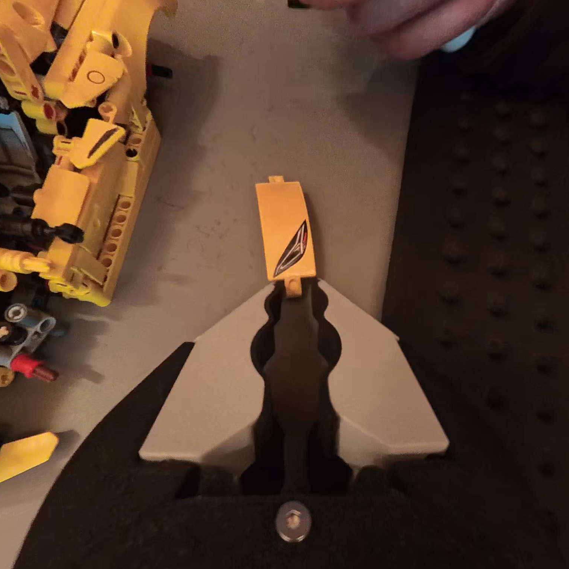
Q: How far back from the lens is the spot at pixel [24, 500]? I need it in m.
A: 0.117 metres
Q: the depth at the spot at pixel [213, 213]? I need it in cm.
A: 17.0 centimetres
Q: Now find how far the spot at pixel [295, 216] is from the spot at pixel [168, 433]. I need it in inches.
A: 4.7 inches
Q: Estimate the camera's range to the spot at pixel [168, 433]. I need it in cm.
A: 6.6 centimetres
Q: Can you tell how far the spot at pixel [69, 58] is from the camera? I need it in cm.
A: 13.6 centimetres
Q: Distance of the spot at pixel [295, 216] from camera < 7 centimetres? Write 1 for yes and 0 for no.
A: 0
